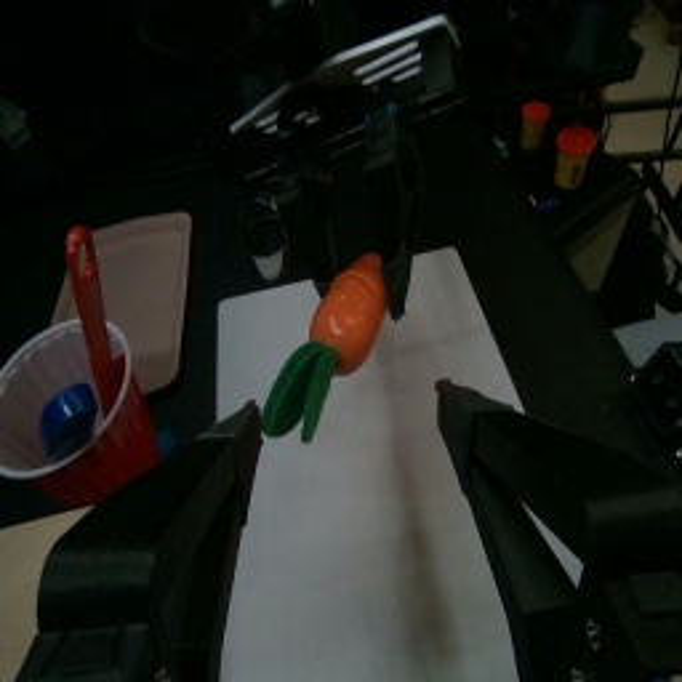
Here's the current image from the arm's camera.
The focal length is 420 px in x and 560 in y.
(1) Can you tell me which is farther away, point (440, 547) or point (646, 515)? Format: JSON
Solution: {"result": "point (440, 547)"}
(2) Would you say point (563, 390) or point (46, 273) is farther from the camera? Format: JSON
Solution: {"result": "point (46, 273)"}
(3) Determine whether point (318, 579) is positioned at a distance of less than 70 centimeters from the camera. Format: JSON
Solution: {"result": true}
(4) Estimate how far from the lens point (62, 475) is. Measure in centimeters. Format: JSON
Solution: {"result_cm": 27.1}
